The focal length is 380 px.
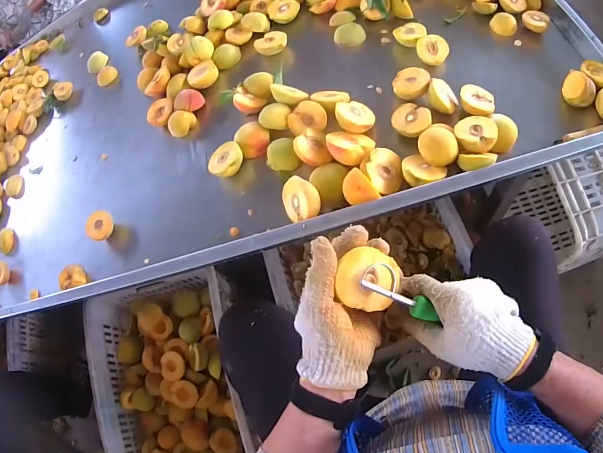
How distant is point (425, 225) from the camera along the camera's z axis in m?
0.695

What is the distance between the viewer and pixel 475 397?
0.353 m

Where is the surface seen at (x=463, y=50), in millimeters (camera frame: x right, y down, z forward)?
(301, -334, 607)

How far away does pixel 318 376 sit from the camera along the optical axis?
325mm

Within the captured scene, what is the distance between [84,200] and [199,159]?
0.940 feet

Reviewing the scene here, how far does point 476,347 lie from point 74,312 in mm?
1103

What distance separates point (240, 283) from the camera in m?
0.812

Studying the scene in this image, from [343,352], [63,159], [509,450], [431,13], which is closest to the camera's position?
[509,450]

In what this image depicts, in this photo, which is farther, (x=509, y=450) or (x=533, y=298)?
(x=533, y=298)

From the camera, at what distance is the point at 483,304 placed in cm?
31.8

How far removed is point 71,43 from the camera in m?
0.979

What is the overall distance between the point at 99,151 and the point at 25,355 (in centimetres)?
65.2

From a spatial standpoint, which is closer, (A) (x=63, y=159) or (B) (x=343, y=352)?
(B) (x=343, y=352)

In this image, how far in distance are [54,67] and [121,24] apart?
28.6 centimetres

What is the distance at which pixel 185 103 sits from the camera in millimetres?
661

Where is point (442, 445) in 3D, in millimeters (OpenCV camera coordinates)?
(124, 206, 288)

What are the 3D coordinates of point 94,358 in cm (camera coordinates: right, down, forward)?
(-46.0, 29.1, 69.8)

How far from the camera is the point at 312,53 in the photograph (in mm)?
701

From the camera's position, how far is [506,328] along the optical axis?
0.306 meters

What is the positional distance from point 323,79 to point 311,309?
0.477 metres

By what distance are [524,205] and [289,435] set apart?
849mm

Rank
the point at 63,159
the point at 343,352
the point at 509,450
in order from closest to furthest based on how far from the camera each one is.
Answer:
the point at 509,450 → the point at 343,352 → the point at 63,159
